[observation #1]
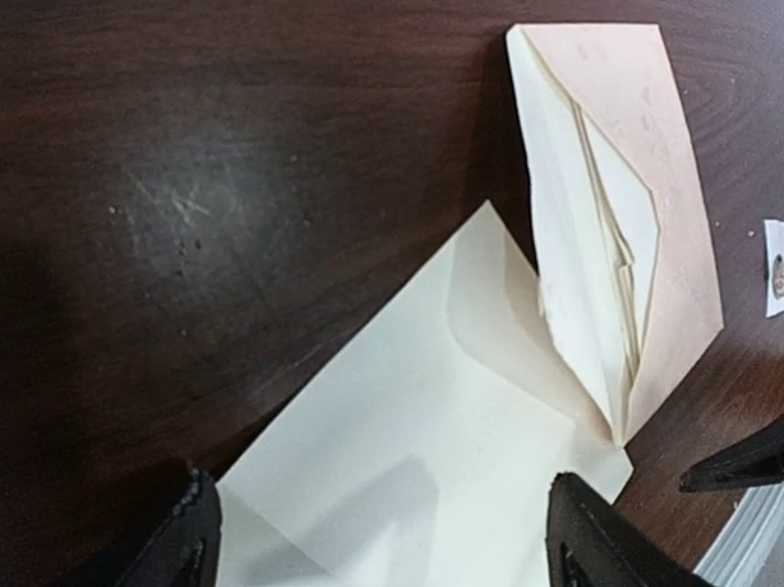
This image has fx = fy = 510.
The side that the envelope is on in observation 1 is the right.
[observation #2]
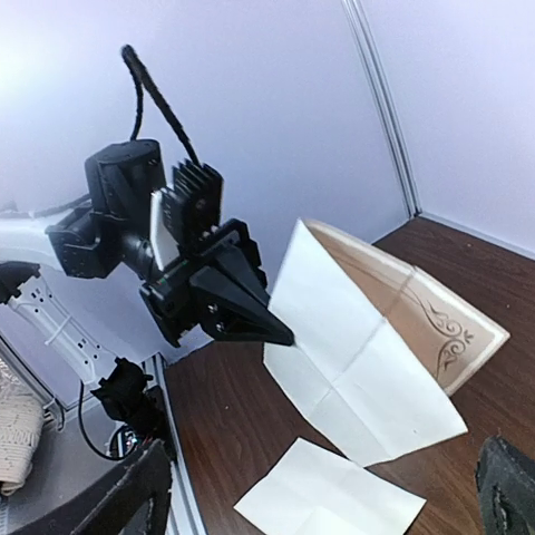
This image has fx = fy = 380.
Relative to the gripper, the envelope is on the right.
